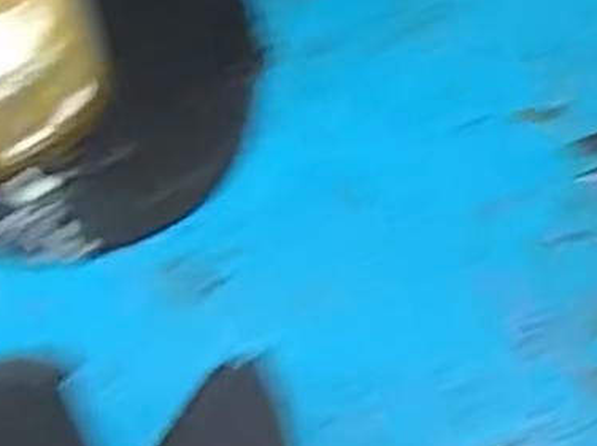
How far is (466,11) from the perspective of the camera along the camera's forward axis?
499mm

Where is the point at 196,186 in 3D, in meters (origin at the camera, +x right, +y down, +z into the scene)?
(-0.041, -0.014, 0.460)

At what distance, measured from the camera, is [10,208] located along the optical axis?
460 mm

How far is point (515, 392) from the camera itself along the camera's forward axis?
1.285ft

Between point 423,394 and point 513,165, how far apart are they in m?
0.11

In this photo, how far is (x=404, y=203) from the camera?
444 millimetres

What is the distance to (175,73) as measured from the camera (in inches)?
19.24

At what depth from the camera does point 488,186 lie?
17.51 inches

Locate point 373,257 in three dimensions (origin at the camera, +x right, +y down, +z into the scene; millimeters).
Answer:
(28, 13, 428)

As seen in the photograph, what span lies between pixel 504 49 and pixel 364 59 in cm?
5.9

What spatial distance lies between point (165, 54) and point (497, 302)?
0.598ft

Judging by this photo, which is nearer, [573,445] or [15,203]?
[573,445]

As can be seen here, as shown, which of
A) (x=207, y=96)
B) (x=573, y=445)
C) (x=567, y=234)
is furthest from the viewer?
(x=207, y=96)

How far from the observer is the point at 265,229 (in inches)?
17.43

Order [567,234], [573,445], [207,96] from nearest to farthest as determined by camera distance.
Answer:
[573,445]
[567,234]
[207,96]

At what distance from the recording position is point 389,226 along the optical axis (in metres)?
0.44

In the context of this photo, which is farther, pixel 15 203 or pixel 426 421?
pixel 15 203

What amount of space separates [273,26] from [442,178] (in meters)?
0.11

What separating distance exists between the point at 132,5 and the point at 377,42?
0.11 metres

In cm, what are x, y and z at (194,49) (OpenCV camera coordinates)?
(-4.4, -7.3, 49.6)

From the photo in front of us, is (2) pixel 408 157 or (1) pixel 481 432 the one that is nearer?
(1) pixel 481 432

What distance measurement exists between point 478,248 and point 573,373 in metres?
0.06

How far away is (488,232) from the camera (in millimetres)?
431
